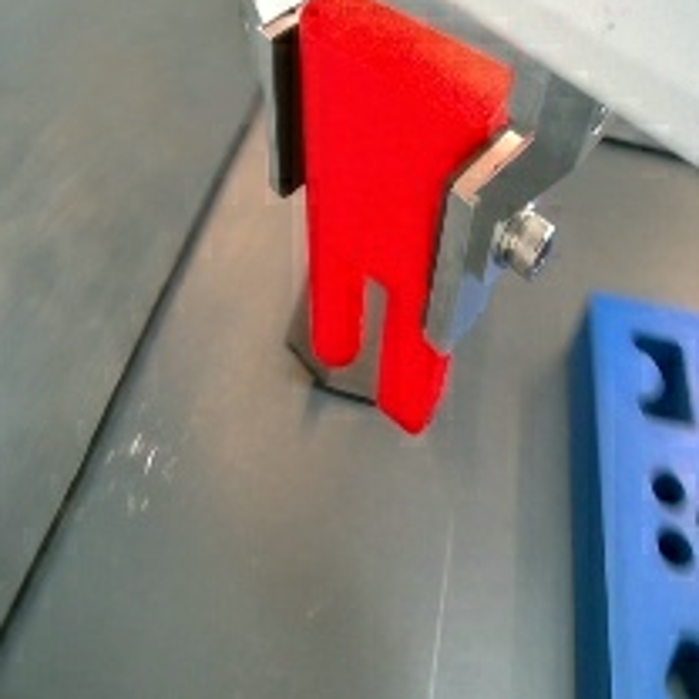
<question>What's the 3D distance the spot at (226, 240) to the spot at (482, 1) in centimeters? Format: JSON</question>
<answer>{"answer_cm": 40.2}</answer>
<question>Is the camera closer to the spot at (435, 623) than to the spot at (351, 418)? Format: JSON</question>
<answer>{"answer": true}</answer>
<question>How much distance separates the camera from the spot at (361, 371) in centimeters? Format: JSON</question>
<answer>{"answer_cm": 39.0}</answer>
<question>What depth does the camera see the spot at (441, 428) at in centimeters? Format: JSON</question>
<answer>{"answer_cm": 37.7}</answer>
<question>Where along the depth axis is the spot at (226, 240), counting from the camera in centimeters? Format: JSON</question>
<answer>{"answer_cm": 46.1}</answer>
<question>i need the depth for the spot at (482, 1)
(in centimeters) Format: JSON</question>
<answer>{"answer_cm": 8.1}</answer>
